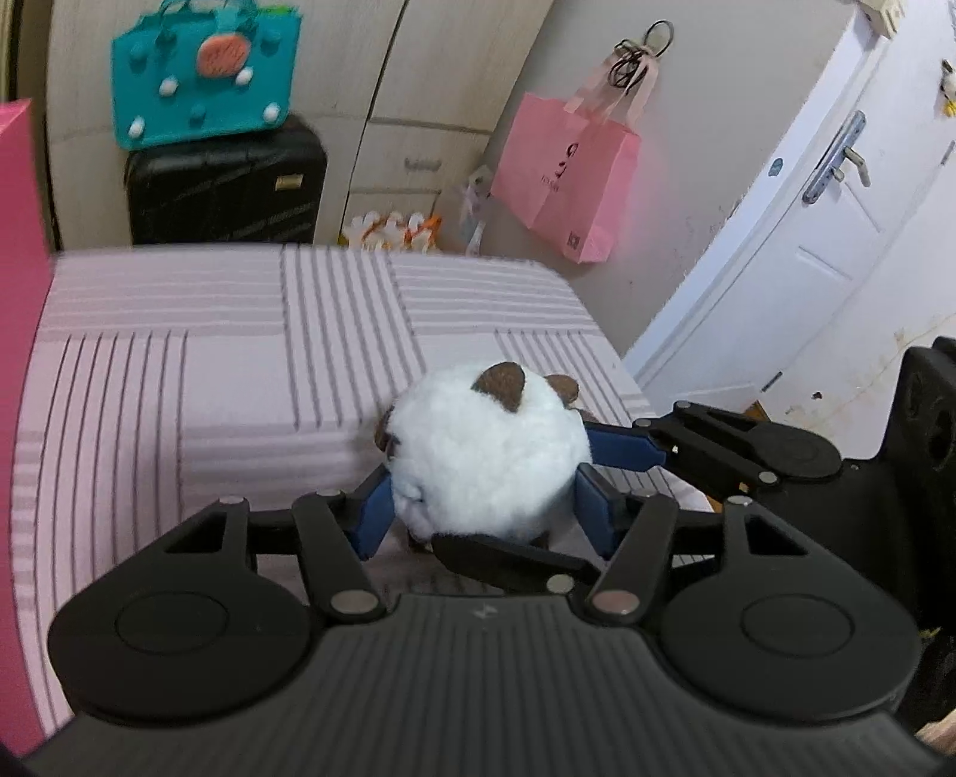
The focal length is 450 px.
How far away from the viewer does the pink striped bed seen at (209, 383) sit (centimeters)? 18.0
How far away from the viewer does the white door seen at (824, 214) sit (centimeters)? 65.7
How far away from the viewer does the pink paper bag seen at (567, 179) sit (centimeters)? 76.4
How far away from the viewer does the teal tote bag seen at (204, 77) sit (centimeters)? 45.0
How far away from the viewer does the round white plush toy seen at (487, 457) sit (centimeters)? 12.5
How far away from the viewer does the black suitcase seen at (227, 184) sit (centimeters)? 57.2
